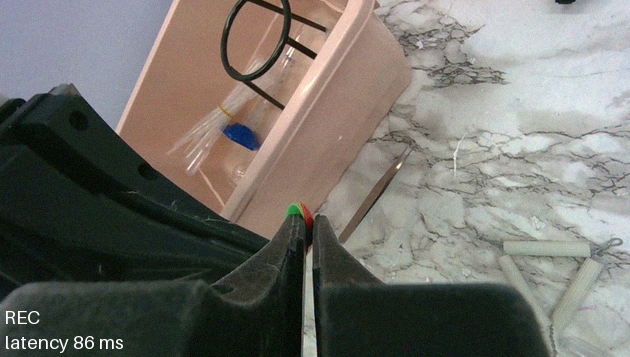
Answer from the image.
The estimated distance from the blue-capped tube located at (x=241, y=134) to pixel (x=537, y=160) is twelve inches.
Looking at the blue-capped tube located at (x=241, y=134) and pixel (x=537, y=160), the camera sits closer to pixel (x=537, y=160).
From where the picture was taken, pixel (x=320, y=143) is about eleven inches away.
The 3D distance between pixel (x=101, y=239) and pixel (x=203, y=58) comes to twelve inches.
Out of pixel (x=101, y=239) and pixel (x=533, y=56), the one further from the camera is pixel (x=533, y=56).
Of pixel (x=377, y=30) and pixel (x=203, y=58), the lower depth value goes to pixel (x=377, y=30).
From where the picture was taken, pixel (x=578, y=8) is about ten inches away.
